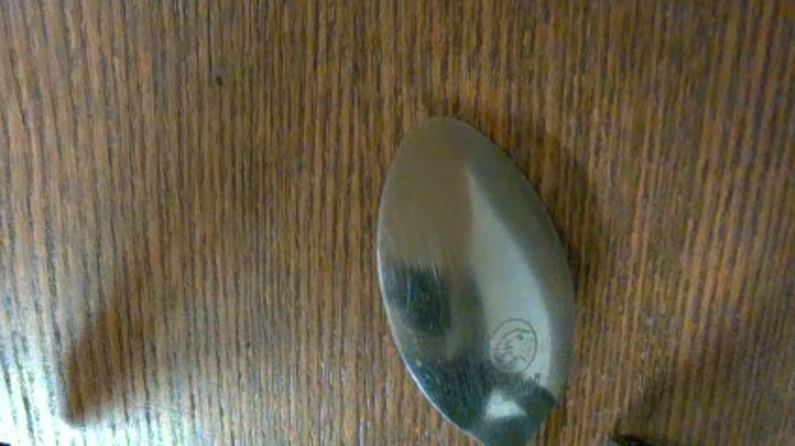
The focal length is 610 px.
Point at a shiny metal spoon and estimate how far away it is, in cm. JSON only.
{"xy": [471, 253], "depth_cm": 8.4}
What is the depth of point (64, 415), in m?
0.104
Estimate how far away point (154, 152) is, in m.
0.087
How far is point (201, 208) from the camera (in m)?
0.090
